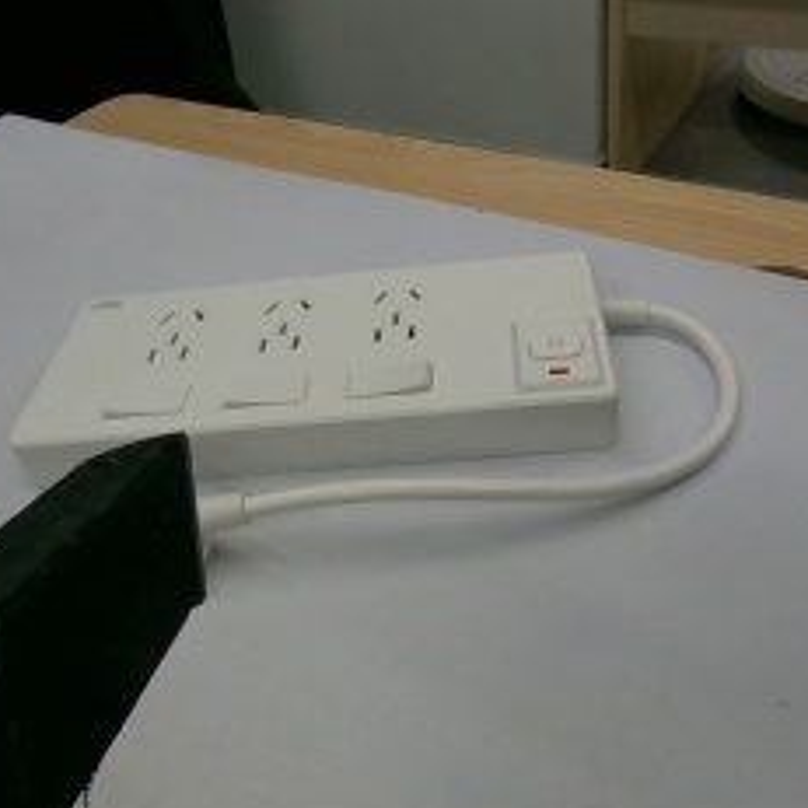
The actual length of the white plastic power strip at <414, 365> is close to 21.1 centimetres.
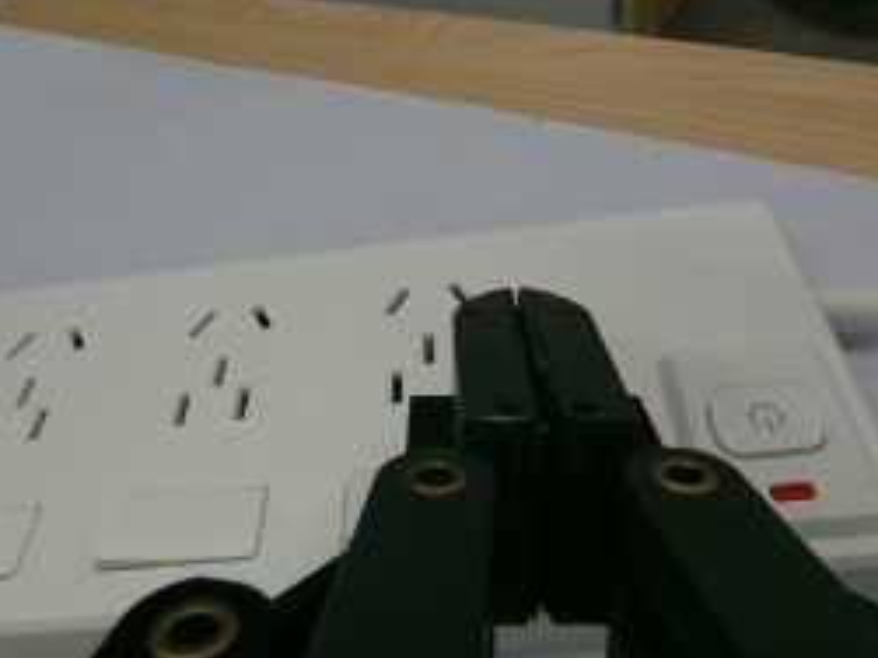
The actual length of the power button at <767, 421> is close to 1.8 centimetres.
